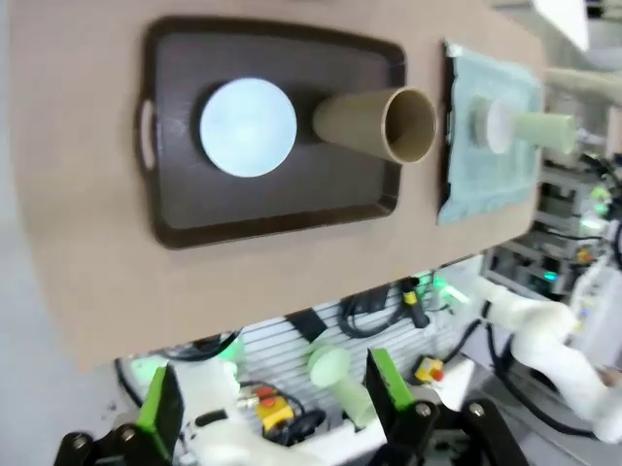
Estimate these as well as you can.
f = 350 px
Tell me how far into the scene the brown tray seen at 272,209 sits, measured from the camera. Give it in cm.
49.6 cm
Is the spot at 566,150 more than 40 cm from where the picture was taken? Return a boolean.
True
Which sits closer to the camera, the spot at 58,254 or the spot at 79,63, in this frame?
The spot at 79,63
